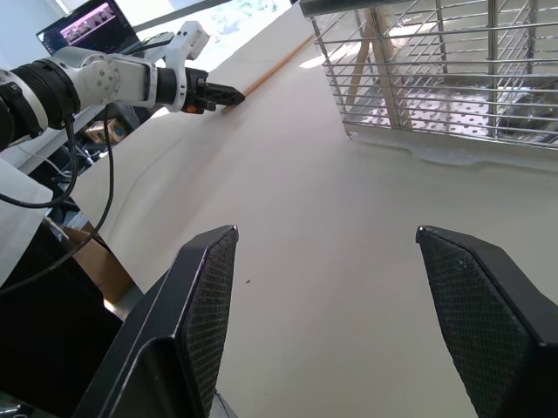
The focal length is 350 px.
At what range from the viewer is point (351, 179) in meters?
0.319

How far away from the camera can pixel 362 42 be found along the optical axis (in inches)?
10.85

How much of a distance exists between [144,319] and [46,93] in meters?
0.379

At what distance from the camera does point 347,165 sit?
33.5cm

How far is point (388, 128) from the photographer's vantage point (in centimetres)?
31.8

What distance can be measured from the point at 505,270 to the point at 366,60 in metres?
0.261

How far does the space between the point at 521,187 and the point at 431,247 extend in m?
0.196

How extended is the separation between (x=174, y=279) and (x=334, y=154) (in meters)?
0.306

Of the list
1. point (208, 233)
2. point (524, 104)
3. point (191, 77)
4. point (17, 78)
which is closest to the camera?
point (208, 233)

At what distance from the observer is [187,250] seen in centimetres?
7.9

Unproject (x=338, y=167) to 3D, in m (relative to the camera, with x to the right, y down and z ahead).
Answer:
(0.062, -0.042, 0.338)

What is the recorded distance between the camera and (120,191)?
1.679 feet

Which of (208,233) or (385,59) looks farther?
(385,59)

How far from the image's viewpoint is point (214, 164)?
0.448m

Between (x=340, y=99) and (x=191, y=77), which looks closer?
(x=340, y=99)

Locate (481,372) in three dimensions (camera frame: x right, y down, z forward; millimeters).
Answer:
(42, 33, 69)

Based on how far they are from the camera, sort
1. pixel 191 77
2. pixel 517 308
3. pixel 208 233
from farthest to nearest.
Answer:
1. pixel 191 77
2. pixel 208 233
3. pixel 517 308

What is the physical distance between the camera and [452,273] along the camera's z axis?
0.082 metres

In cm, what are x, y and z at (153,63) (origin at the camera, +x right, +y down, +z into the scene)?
(-16.7, -20.3, 46.9)

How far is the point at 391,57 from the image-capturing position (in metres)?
0.267

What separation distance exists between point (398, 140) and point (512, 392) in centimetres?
28.5

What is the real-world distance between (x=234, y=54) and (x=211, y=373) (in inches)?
28.88
